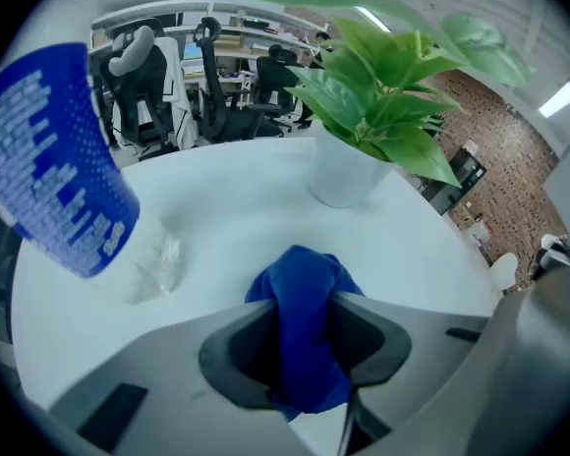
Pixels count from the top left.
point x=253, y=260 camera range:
133 mm
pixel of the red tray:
not in this picture
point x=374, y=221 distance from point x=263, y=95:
1994 mm
